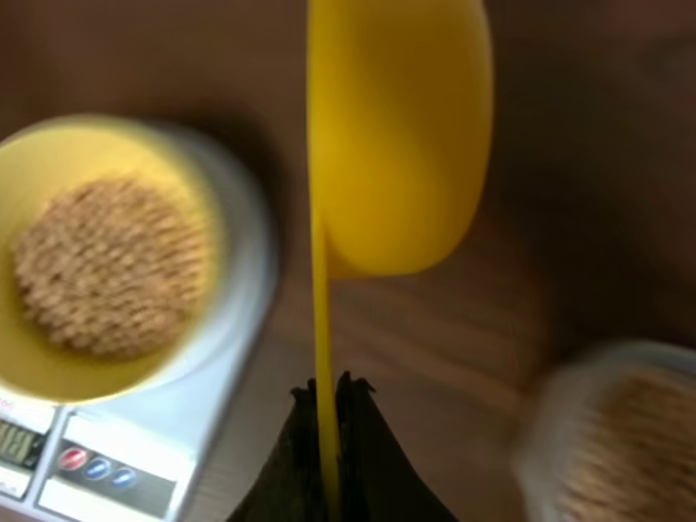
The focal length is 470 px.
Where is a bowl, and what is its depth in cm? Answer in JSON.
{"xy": [73, 150], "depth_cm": 20.9}
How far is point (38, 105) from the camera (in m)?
0.29
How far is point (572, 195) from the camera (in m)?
0.30
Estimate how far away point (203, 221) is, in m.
0.20
